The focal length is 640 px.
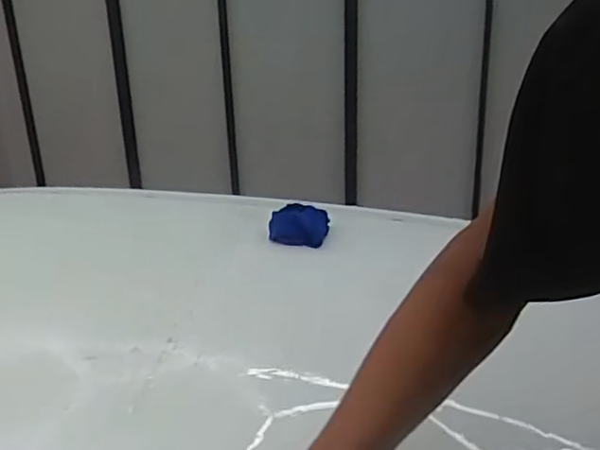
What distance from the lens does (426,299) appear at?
1.587 ft

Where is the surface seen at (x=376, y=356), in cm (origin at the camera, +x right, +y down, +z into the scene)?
(5.7, 9.9, 48.3)

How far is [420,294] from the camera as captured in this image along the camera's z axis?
19.45 inches

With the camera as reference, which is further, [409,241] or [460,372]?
[409,241]

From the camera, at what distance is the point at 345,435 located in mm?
461

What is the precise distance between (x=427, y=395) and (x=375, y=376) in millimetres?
44

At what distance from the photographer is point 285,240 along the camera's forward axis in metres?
0.98

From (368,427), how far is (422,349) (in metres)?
0.07

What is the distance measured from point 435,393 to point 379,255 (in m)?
0.65

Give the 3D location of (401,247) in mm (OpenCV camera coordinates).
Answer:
(176, 38, 1110)

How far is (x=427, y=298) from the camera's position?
483mm

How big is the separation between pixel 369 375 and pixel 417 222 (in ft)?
2.17

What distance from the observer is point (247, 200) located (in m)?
1.23

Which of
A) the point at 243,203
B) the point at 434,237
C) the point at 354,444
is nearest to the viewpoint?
the point at 354,444

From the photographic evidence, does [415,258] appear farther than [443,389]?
Yes

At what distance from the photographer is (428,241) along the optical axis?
110.0 centimetres

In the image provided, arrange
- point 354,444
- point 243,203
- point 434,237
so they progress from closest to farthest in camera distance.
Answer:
point 354,444 → point 434,237 → point 243,203

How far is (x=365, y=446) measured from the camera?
459 millimetres

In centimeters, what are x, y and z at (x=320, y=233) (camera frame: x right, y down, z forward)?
(3.1, 1.4, 96.8)

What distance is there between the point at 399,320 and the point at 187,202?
832mm

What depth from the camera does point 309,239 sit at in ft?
3.18

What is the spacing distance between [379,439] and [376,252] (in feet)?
2.21
